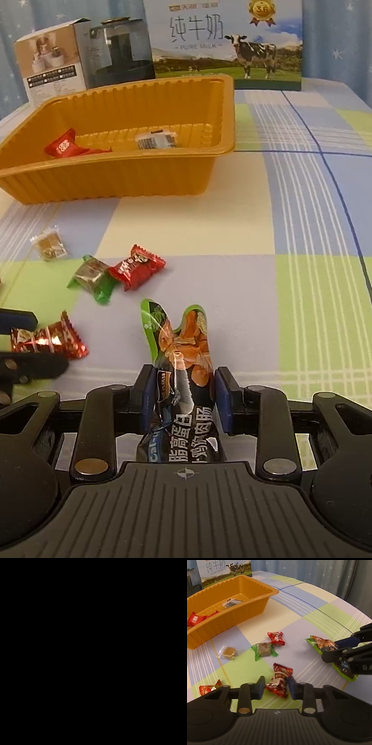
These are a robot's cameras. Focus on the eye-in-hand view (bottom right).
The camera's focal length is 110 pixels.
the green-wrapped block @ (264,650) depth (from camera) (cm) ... 19
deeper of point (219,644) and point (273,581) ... point (273,581)
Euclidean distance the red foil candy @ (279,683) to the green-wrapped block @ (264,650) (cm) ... 7
